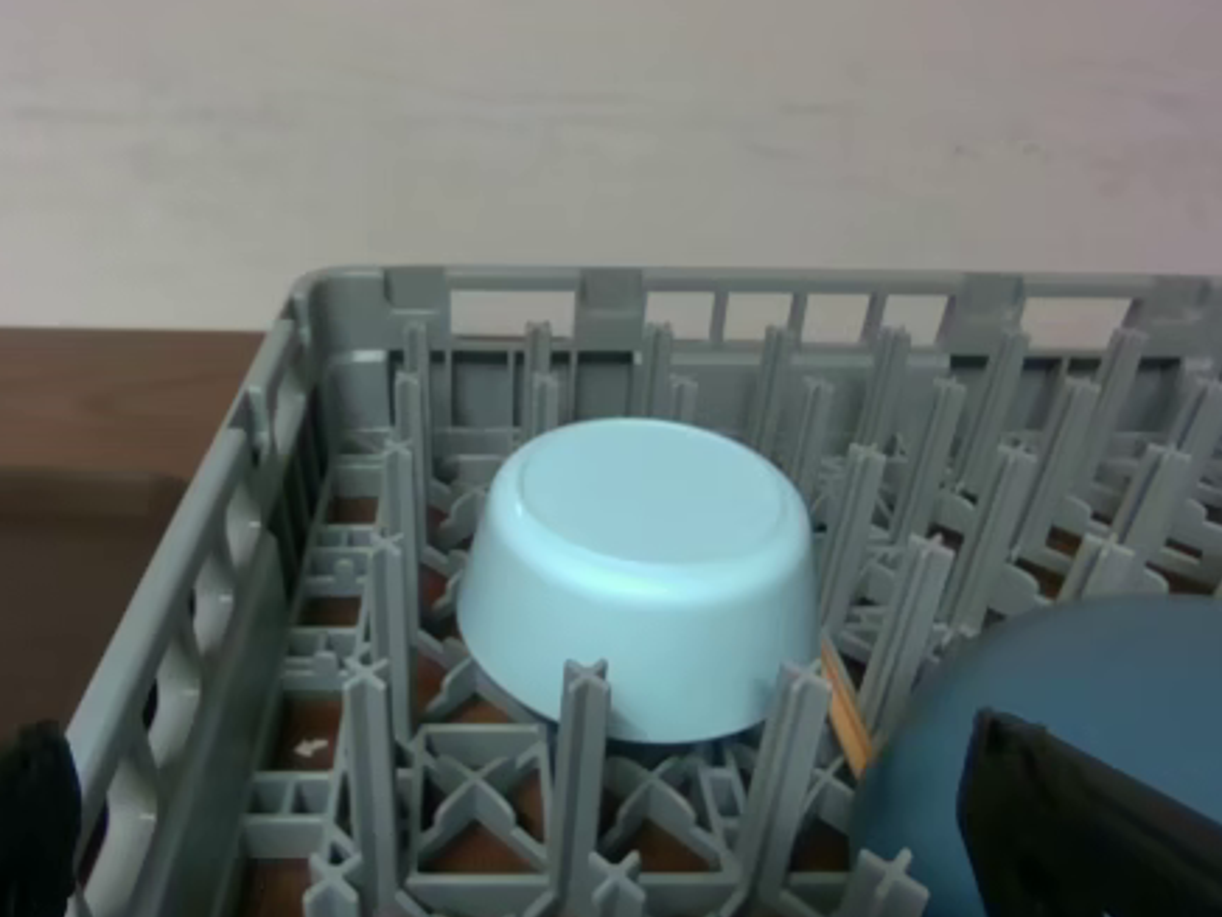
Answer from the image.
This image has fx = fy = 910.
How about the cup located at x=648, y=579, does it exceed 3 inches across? yes
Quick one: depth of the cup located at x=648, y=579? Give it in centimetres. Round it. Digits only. 24
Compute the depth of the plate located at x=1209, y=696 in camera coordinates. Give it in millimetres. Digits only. 206
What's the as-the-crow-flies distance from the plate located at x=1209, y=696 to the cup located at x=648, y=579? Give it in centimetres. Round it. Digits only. 13
